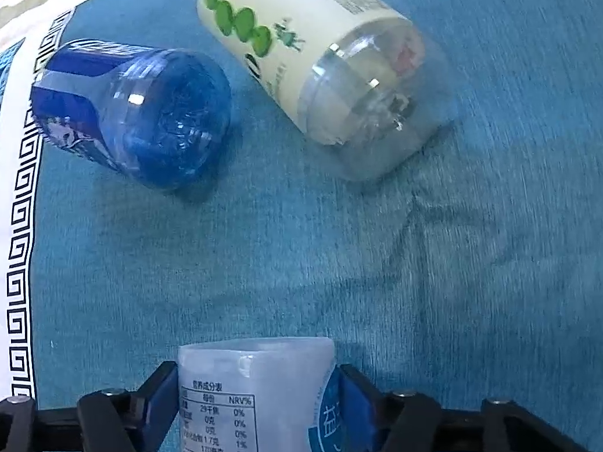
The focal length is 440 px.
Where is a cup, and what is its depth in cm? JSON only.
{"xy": [260, 401], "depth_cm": 11.3}
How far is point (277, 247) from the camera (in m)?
0.194
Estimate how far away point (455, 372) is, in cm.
15.8
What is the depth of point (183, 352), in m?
0.127
